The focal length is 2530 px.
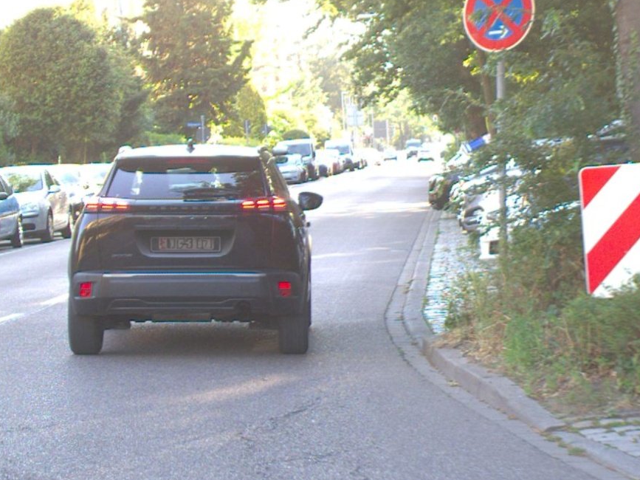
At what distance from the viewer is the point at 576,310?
53.6 ft

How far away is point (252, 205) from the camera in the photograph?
58.1 feet

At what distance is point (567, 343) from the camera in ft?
50.8

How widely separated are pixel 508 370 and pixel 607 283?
0.90 m

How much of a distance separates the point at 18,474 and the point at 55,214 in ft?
115

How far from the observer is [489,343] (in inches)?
698

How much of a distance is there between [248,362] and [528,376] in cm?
348

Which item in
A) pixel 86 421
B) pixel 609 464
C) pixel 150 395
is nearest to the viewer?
pixel 609 464

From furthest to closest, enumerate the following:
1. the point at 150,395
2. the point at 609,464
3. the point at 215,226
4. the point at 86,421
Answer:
the point at 215,226, the point at 150,395, the point at 86,421, the point at 609,464

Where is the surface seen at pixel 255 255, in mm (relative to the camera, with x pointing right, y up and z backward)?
(-451, -111, -17564)

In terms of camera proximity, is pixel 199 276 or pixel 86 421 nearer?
pixel 86 421

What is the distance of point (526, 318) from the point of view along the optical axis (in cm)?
1598

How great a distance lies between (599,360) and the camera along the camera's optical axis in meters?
14.6

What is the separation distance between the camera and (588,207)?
16607mm

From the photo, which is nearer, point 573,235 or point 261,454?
point 261,454

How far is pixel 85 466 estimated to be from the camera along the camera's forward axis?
492 inches

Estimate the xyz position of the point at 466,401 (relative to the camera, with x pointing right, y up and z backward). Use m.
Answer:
(0.88, -0.96, -15.27)

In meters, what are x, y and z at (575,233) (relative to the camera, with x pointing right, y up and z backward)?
(1.68, 0.04, -16.63)

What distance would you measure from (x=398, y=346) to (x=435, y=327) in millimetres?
1502

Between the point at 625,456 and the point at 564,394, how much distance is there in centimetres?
215

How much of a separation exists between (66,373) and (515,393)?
153 inches

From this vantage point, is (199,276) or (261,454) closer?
(261,454)

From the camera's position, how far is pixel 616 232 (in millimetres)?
14694
